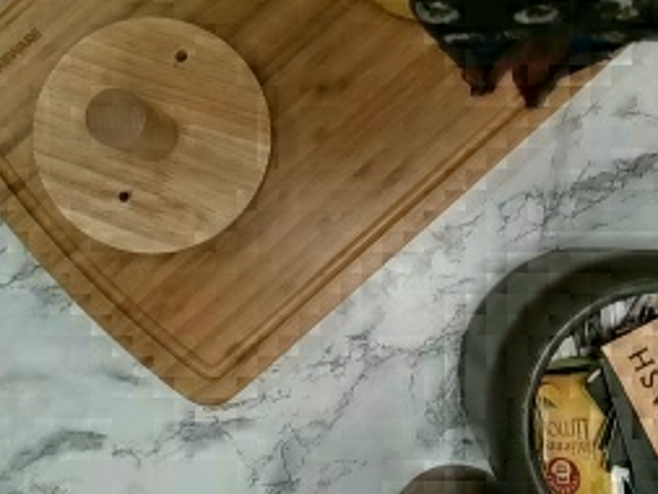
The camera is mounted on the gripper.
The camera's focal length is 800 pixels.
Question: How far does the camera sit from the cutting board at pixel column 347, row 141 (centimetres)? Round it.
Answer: Somewhere near 51 centimetres.

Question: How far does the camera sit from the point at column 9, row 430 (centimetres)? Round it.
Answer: Somewhere near 54 centimetres.

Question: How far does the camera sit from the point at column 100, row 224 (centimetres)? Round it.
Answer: Somewhere near 49 centimetres.

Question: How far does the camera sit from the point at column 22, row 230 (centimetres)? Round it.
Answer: Somewhere near 52 centimetres.

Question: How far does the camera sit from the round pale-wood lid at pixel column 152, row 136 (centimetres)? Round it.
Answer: Somewhere near 44 centimetres.

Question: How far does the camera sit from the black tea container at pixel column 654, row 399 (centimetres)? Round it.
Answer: Somewhere near 39 centimetres.

